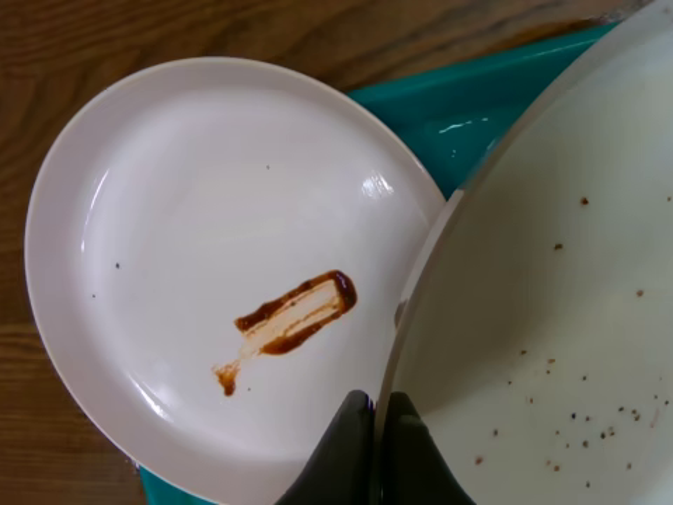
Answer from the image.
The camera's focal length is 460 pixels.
[request] i need the depth for the white plate located at (628,253)
[reply] Depth: 10.4cm.
[request] Looking from the camera, how much further away is the spot at pixel (110,25) than the spot at pixel (536,282)?
[reply] About 11.4cm further away.
[request] Where along the depth axis is the spot at pixel (7,61), counting from the camera?
[reply] Roughly 24.4cm from the viewpoint.
[request] Is the spot at pixel (429,159) in excess of 7.4cm from the lens? (yes/no)
[reply] Yes.
[request] What is the depth value of the spot at pixel (347,107)?
[reply] Roughly 16.0cm from the viewpoint.
[request] How much distance separates the camera from the spot at pixel (386,90)?
[reply] 17.0cm.
[request] Could you estimate how far the spot at pixel (181,110) is from the camera?
[reply] Around 18.4cm.
